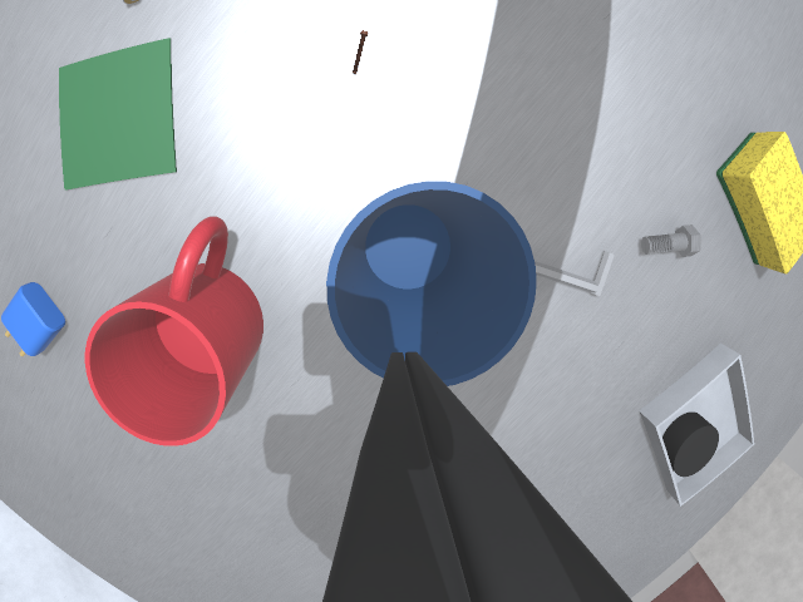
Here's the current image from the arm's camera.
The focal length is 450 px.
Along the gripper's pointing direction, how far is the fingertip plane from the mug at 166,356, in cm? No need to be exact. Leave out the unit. 13
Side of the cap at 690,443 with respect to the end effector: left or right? right
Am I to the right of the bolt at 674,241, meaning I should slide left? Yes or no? No
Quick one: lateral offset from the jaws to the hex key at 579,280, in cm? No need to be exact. 12 right
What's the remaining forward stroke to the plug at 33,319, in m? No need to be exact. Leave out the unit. 0.11
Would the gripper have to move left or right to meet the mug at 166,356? left
